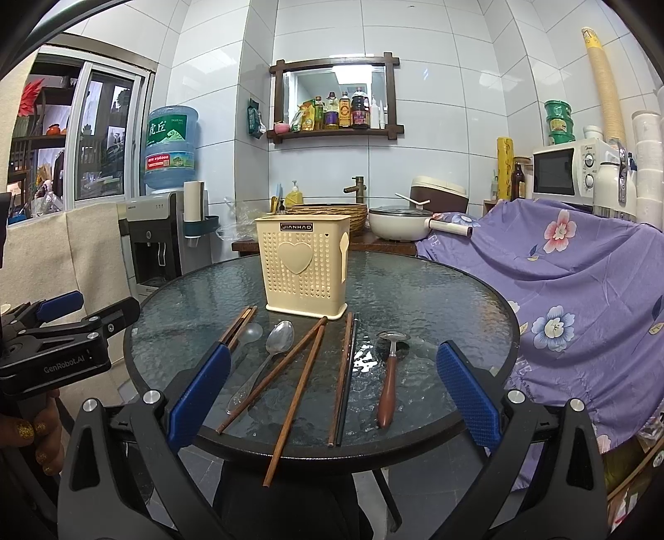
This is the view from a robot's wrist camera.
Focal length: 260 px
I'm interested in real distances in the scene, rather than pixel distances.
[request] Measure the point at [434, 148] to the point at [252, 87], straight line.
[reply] Close to 106.3 centimeters.
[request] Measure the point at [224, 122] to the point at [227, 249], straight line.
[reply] Close to 63.0 centimeters.
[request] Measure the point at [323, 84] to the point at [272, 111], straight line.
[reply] Close to 34.9 centimeters.
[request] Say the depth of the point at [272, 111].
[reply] Roughly 131.6 centimeters.
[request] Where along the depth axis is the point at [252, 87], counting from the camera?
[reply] I'd say 107.8 centimeters.
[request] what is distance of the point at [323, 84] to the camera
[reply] That's 125.1 centimeters.
